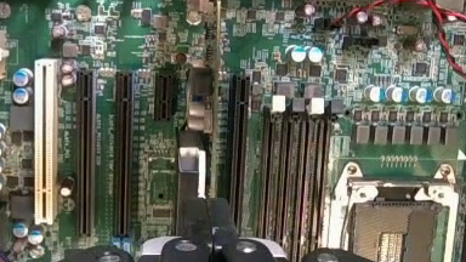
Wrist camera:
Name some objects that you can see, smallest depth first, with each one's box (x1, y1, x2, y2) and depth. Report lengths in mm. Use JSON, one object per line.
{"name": "white pci slot", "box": [34, 58, 59, 224], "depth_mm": 241}
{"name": "black memory slot", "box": [75, 70, 96, 235], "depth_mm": 249}
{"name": "black memory slot", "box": [227, 75, 250, 229], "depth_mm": 251}
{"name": "black memory slot", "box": [113, 72, 133, 237], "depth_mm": 258}
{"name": "black memory slot", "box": [256, 108, 277, 237], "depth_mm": 259}

